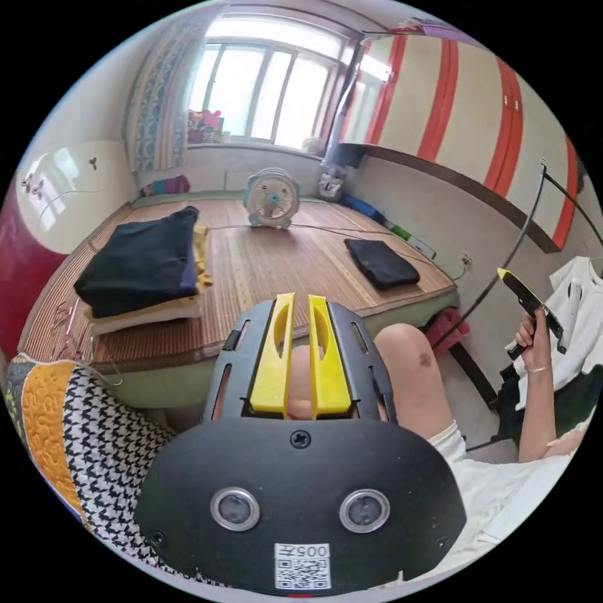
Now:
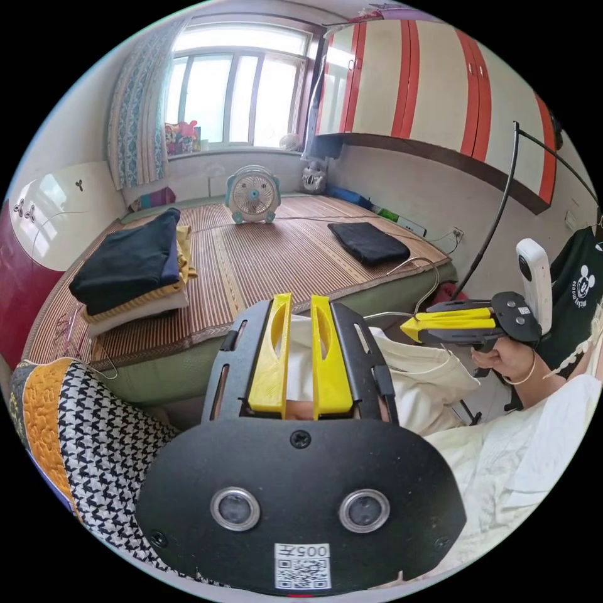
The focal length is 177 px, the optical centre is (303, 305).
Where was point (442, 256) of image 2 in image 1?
[448, 282]
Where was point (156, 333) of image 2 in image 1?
[164, 340]
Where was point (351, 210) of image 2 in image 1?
[365, 224]
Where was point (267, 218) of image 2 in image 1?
[284, 224]
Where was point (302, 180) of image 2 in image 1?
[319, 186]
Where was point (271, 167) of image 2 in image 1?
[290, 169]
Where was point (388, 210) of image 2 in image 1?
[401, 227]
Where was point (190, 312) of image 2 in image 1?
[201, 322]
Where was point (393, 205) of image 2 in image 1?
[406, 223]
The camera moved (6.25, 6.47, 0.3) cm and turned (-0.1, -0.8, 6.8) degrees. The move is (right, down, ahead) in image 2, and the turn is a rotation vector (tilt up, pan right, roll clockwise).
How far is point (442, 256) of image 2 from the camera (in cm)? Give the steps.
Match in image 1: (448, 282)
Lens distortion: too large to triangulate
Estimated depth ≈ 111.7 cm
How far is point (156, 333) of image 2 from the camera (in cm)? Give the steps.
Match in image 1: (164, 340)
Lens distortion: too large to triangulate
Estimated depth ≈ 44.2 cm
